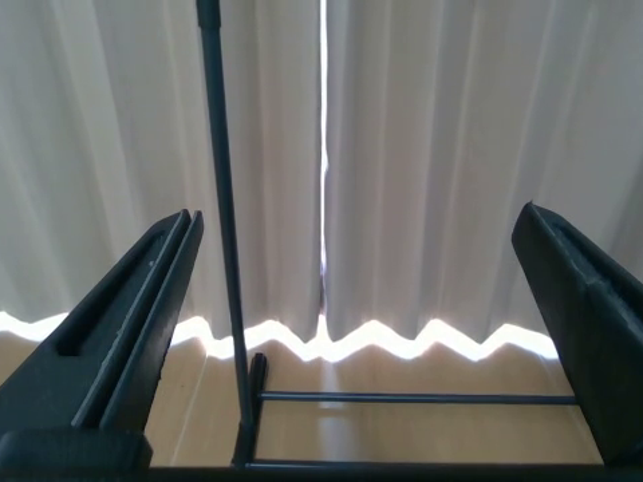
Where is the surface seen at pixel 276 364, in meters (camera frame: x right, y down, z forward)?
(-0.104, 0.291, 1.018)

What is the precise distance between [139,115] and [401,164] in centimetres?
50.8

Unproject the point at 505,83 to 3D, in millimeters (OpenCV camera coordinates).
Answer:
(328, -280, 767)

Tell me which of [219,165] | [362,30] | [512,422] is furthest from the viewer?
[512,422]

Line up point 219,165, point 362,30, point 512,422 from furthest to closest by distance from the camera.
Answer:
point 512,422 → point 362,30 → point 219,165

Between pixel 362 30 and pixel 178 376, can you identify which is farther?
pixel 178 376

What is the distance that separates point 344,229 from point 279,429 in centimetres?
43.0

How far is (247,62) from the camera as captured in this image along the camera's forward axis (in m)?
0.779

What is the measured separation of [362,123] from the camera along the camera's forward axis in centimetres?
81.8

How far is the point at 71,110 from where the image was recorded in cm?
85.0

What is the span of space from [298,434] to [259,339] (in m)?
0.273

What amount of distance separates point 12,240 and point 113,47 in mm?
543

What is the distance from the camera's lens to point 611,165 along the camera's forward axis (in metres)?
0.827

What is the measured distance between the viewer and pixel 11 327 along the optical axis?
3.680 ft

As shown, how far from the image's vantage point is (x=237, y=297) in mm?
711

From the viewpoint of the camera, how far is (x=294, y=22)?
2.411ft

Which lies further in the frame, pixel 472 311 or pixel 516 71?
pixel 472 311

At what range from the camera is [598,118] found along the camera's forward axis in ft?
2.611

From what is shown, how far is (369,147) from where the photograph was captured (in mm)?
846

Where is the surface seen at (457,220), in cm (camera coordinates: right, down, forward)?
(28.7, -4.4, 91.3)

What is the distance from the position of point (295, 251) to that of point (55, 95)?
1.834 feet

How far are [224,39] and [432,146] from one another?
415mm
